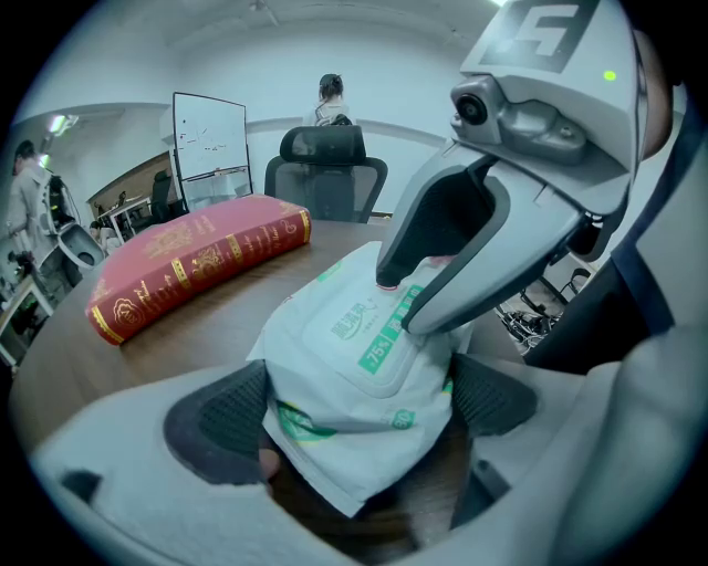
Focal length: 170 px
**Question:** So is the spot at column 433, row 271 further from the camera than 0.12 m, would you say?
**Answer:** Yes

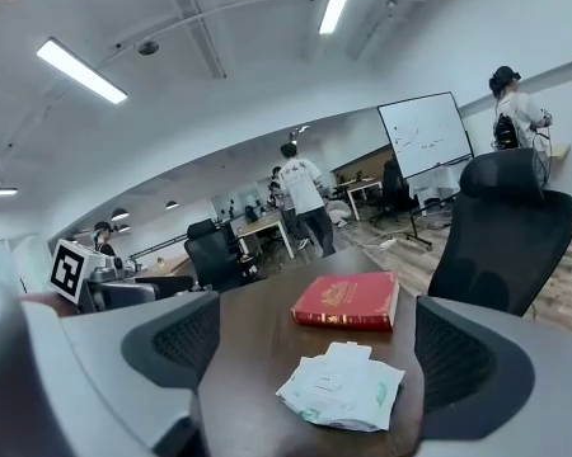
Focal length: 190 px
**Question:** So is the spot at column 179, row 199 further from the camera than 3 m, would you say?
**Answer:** Yes

